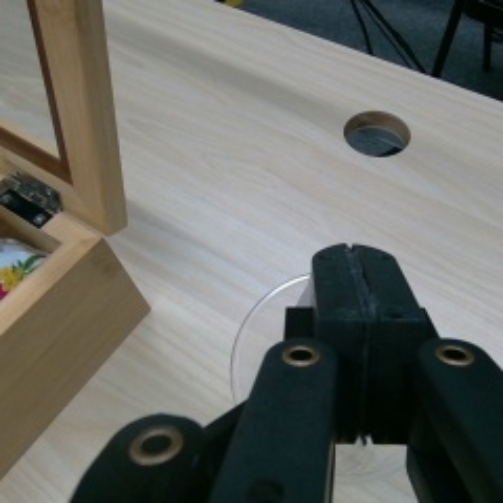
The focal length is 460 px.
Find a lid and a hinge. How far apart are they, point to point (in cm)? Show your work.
Lid: at (1, 78), depth ≈ 37.6 cm
Hinge: at (28, 198), depth ≈ 21.4 cm
Gap in the image plane ≈ 17.1 cm
Depth gap = 37.6 - 21.4 = 16.2 cm
Straight-line distance = √(gap in the image plane² + depth gap²) = √(17.1² + 16.2²) = 23.6 cm
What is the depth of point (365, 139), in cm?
35.8
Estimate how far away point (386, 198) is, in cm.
30.9
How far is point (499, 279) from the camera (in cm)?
27.4
